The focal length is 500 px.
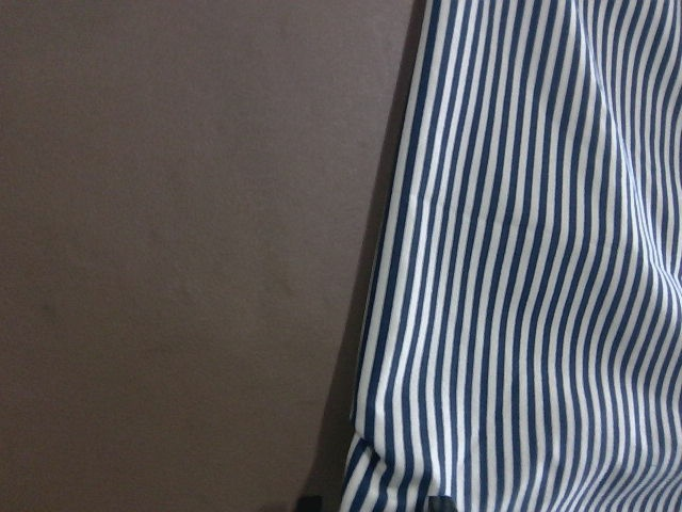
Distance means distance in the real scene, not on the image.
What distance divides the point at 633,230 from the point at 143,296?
0.601 feet

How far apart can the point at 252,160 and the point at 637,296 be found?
158 mm

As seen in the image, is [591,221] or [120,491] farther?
[591,221]

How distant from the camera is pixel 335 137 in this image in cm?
16.7

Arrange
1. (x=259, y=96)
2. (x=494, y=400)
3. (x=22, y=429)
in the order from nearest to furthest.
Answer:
1. (x=22, y=429)
2. (x=259, y=96)
3. (x=494, y=400)

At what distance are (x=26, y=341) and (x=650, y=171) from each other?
24.1cm

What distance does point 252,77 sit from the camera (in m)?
0.160

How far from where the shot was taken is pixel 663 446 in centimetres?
19.8

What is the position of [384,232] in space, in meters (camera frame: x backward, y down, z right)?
(-0.171, -0.009, 0.015)

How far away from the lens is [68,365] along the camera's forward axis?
0.139 metres

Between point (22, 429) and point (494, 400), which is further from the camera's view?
point (494, 400)

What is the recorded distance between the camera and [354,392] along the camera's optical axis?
16.5 cm

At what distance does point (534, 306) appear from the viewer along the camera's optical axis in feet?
0.618

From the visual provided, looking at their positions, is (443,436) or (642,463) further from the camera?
(642,463)

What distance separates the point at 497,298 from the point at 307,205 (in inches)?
3.10

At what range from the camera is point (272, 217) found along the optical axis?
159 millimetres

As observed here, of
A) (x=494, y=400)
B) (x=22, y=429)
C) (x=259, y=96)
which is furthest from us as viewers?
(x=494, y=400)

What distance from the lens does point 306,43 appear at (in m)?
0.166

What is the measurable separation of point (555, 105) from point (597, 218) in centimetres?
4.7

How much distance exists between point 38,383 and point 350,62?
0.138m

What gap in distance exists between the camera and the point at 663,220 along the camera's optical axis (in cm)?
21.3

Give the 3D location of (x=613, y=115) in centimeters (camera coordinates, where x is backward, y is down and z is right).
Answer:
(-20.7, -6.0, 11.4)

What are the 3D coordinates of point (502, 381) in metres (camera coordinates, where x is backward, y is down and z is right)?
(-0.181, 0.045, 0.059)
